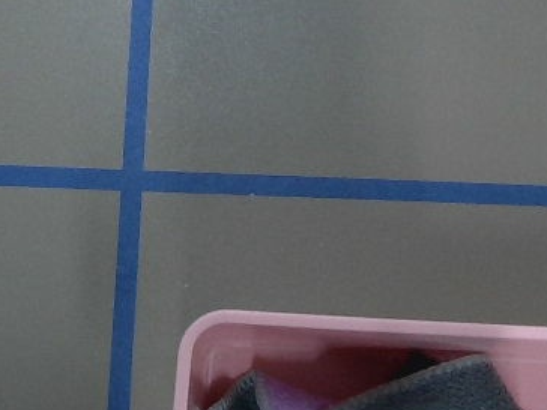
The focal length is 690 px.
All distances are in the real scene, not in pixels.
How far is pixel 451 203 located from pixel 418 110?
0.048 m

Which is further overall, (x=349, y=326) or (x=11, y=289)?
(x=11, y=289)

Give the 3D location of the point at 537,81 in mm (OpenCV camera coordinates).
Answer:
(128, -60, 356)

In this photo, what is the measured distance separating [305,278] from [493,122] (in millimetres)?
120

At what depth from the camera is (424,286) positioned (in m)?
0.331

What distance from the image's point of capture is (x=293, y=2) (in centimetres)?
35.1

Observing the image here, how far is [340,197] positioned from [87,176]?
12.0cm

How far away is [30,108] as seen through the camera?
12.88 inches

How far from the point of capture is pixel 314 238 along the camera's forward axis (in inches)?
12.99

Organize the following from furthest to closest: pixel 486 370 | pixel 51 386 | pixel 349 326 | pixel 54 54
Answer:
pixel 54 54 > pixel 51 386 > pixel 486 370 > pixel 349 326

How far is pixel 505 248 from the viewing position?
339mm

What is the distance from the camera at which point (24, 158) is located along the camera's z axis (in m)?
0.322

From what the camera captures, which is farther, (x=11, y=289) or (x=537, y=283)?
(x=537, y=283)

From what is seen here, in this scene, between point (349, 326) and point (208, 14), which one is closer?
point (349, 326)

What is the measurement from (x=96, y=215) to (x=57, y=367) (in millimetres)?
72

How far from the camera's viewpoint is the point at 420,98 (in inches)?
13.72

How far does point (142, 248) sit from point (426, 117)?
0.150 meters

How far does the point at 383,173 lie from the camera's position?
33.9cm

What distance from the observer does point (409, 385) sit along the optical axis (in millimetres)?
276

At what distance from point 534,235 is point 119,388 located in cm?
20.7

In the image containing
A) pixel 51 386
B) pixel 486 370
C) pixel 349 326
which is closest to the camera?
pixel 349 326

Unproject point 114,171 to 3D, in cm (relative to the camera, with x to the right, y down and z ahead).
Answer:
(-7.5, -1.6, 32.6)

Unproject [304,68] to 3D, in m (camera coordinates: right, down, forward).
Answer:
(0.015, -0.066, 0.345)
